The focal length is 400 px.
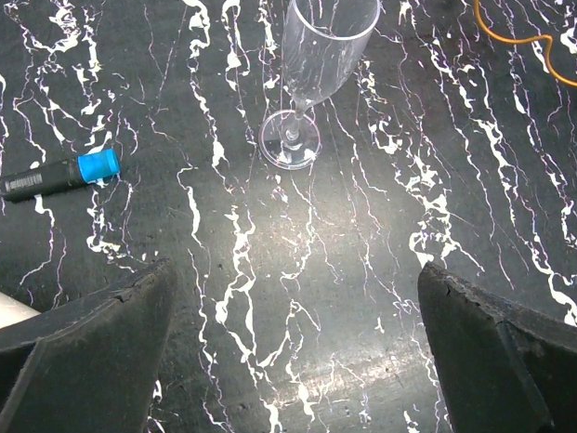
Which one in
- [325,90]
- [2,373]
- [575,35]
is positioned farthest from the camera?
[575,35]

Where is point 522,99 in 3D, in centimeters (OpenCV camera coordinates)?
(29.1, -14.4, 48.5)

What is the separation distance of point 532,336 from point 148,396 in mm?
108

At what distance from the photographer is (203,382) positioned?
37.7 cm

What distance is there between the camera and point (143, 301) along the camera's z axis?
0.387 ft

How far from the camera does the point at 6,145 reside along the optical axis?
0.401 metres

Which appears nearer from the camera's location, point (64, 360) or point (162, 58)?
point (64, 360)

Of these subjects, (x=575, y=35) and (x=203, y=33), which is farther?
(x=575, y=35)

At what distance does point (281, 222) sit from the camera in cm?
41.7

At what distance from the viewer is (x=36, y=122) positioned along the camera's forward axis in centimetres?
40.9

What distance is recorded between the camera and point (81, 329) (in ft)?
0.282

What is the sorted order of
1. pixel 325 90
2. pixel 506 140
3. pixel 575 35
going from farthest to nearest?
pixel 575 35, pixel 506 140, pixel 325 90

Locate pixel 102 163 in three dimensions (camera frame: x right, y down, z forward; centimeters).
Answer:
(-17.8, -5.1, 39.2)

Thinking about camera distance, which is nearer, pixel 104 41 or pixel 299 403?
pixel 299 403

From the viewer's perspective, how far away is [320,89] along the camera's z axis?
0.947 feet

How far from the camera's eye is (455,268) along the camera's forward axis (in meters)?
0.430

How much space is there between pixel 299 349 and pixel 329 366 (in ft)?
0.112

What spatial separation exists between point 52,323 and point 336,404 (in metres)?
0.353

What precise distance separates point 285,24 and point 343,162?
20.7 cm

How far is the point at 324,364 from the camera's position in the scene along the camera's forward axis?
39.3 cm

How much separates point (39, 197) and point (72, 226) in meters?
0.043

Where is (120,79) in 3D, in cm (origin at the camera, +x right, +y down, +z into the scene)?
(-17.7, -14.4, 42.9)

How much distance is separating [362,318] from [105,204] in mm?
281
